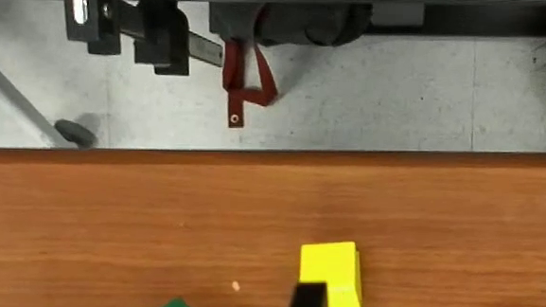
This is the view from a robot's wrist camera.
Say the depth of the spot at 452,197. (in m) 0.389
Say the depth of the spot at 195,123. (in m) 1.238
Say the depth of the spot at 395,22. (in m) 1.015
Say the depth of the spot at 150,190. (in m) 0.432
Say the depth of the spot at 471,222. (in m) 0.386
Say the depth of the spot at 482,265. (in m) 0.385
